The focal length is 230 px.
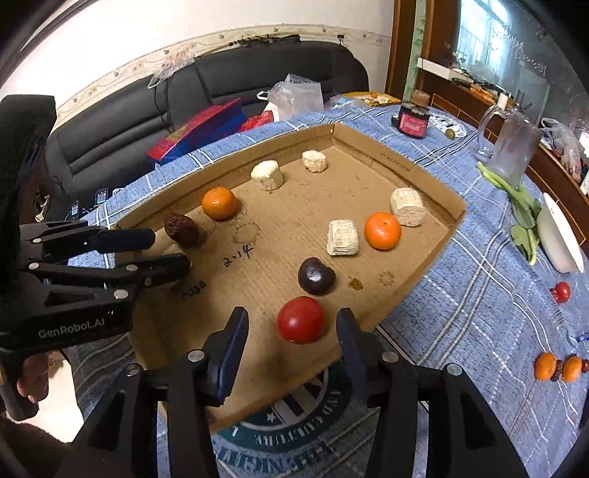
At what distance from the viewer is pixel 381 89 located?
1124mm

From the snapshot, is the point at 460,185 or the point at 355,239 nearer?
the point at 355,239

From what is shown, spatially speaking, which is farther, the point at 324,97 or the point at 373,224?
the point at 324,97

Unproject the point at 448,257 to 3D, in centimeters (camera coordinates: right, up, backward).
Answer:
(15.8, -0.5, -18.7)

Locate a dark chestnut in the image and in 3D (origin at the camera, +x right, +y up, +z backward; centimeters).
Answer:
(315, 275), at (1.7, -1.5, -15.8)

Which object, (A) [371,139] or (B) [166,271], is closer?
(B) [166,271]

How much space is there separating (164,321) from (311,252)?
13.6cm

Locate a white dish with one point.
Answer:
[559, 239]

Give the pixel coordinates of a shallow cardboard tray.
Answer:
(415, 168)

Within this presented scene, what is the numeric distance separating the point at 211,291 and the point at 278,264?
0.193 ft

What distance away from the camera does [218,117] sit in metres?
0.597

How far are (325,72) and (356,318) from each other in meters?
1.221

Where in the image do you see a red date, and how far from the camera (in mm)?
[184,229], 185 mm

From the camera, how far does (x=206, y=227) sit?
21.1 centimetres

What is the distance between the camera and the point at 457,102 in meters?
0.639

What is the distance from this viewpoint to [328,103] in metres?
0.855

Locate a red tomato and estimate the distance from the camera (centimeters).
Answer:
(301, 320), 13.5 centimeters

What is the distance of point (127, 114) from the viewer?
655 millimetres

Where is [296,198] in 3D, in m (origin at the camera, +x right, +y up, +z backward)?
(0.006, 0.056, -0.227)

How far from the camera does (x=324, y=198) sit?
0.749ft

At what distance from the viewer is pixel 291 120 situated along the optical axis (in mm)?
332

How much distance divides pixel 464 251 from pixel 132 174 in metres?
1.141

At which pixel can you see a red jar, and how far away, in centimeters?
(412, 123), 30.9 centimeters
